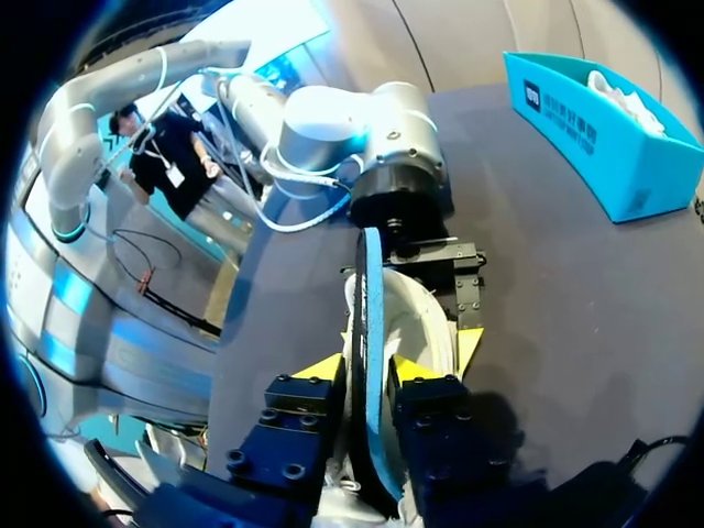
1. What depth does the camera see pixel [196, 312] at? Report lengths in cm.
177.5 centimetres.
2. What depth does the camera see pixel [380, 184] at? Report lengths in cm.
15.1 centimetres.
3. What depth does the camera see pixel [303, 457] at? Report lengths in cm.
5.0 centimetres.
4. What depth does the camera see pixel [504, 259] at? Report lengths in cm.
22.1 centimetres.
